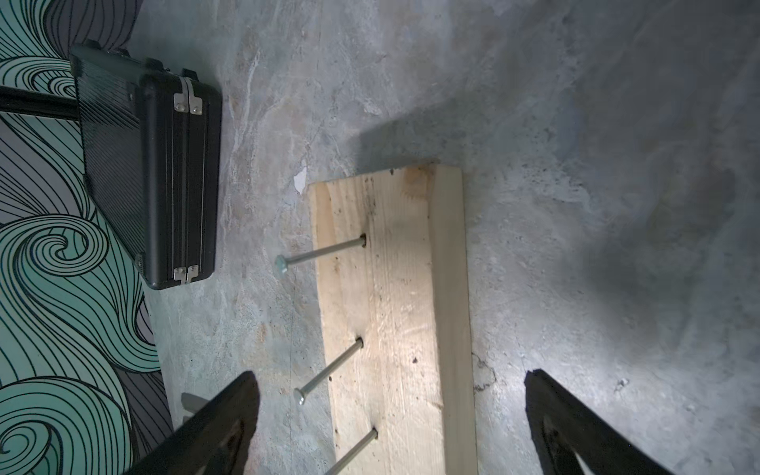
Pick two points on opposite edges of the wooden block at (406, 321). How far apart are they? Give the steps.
Real span ≈ 8.4 cm
Opposite edges: (322, 326), (469, 318)
Span in the image = √((469 − 322)² + (326 − 318)²) = 147 px
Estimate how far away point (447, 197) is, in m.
0.13
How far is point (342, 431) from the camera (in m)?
0.16
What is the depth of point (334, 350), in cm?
15.7
